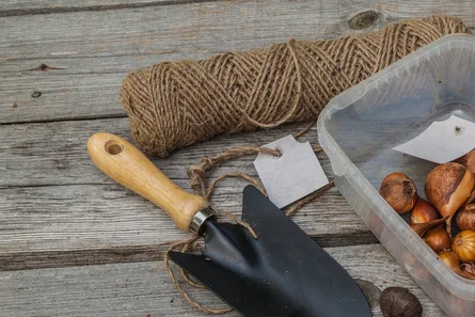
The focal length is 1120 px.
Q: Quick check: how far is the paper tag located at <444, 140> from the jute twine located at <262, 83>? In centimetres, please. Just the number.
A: 15.7
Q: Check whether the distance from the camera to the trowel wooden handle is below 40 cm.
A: Nope.
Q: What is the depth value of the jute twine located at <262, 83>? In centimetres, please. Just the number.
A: 92.5
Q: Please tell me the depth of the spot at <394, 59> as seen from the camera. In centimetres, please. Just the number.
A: 93.1
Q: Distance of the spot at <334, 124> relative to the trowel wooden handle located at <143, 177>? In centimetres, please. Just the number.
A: 15.9
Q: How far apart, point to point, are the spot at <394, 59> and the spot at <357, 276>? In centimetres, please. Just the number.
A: 18.9
